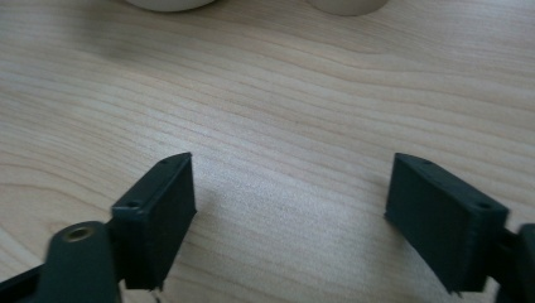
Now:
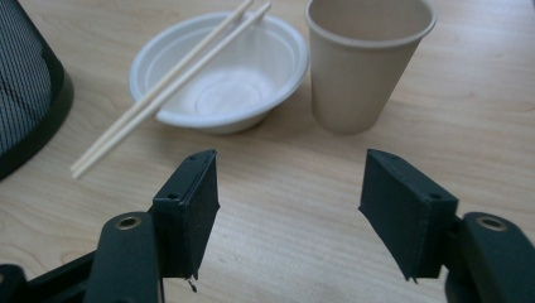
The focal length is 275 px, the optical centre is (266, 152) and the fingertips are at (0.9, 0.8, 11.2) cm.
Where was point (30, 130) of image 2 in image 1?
out of view
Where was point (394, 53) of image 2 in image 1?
out of view
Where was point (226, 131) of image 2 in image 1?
[175, 9]
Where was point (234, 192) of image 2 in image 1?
[180, 86]
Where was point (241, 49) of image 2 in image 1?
out of view
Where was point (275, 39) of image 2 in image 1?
out of view
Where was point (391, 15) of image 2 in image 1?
out of view
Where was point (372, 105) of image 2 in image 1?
out of view
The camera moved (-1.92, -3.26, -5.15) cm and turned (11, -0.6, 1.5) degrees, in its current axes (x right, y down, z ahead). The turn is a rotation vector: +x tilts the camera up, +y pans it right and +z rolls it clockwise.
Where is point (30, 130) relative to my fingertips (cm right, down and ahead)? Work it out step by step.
Match in image 1: out of view, so can't triangulate
Depth ≈ 21.2 cm
Right of the camera ≈ -18.4 cm
Down from the camera ≈ -1.7 cm
From the fingertips = (right, down, depth) - fingertips = (-18.4, -1.7, 21.2) - (0.9, 0.8, 11.2) = (-19.3, -2.5, 10.0) cm
Between the fingers? no
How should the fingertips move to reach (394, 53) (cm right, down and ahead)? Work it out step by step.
Match in image 1: out of view, so can't triangulate
Depth ≈ 15.2 cm
Right of the camera = (x - centre x) × depth / focal length = (394 - 266) × 15.2 / 275 = 7.1 cm
Down from the camera = (y - centre y) × depth / focal length = (53 - 152) × 15.2 / 275 = -5.5 cm
From the fingertips = (right, down, depth) - fingertips = (7.1, -5.5, 15.2) - (0.9, 0.8, 11.2) = (6.2, -6.3, 4.0) cm
Between the fingers? no
